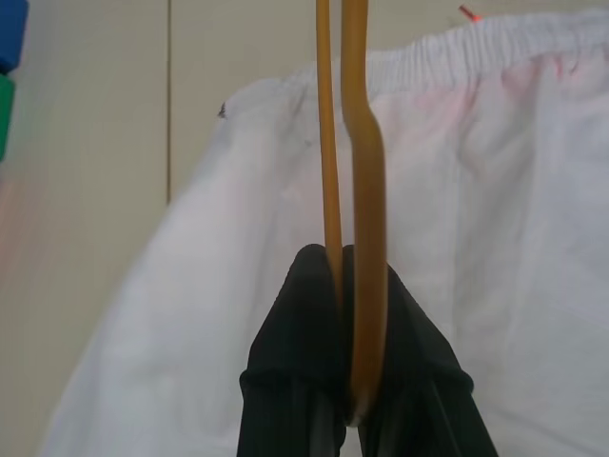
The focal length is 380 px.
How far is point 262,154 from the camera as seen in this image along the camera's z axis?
8.67 inches

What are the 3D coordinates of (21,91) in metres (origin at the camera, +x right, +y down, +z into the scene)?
(-0.321, -0.158, 0.423)

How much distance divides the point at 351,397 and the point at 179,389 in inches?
6.61

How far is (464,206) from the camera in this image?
16.8 centimetres

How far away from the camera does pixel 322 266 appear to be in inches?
2.86

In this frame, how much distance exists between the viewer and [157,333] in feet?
0.70

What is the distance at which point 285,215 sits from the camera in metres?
0.20

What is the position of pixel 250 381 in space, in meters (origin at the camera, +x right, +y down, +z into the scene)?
(-0.008, 0.024, 0.058)

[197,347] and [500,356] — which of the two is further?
[197,347]

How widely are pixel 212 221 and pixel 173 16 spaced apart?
236 millimetres

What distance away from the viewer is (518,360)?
0.463 ft

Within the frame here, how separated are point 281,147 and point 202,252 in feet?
0.25

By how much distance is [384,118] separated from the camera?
0.20 metres

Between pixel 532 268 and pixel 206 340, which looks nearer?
pixel 532 268

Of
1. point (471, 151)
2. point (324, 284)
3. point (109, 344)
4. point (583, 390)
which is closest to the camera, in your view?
point (324, 284)

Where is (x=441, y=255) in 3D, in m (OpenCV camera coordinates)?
(0.060, 0.011, 0.166)

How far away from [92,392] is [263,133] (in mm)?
190

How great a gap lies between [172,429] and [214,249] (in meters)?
0.10

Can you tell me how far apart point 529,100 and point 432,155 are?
0.159 feet

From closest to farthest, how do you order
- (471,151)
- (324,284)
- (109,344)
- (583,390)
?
(324,284) < (583,390) < (471,151) < (109,344)

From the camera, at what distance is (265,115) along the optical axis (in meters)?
0.23

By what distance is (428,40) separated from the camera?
0.667 feet

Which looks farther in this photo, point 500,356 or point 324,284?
point 500,356
